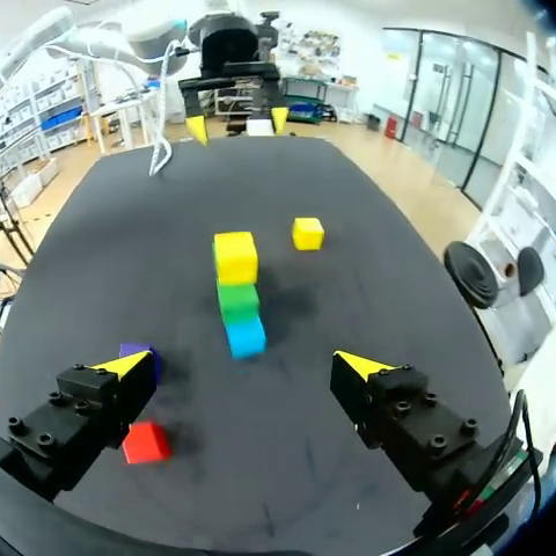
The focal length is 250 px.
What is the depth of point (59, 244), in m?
0.318
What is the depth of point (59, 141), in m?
2.932
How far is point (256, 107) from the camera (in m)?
2.165
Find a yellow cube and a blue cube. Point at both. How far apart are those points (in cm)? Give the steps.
Yellow cube: pixel (235, 251), depth ≈ 18.7 cm
Blue cube: pixel (246, 335), depth ≈ 20.5 cm
Offset in the image plane ≈ 7.0 cm
Depth offset = 20.5 − 18.7 = 1.8 cm
Total distance = √(offset in the image plane² + depth offset²) = √(7.0² + 1.8²) = 7.2 cm
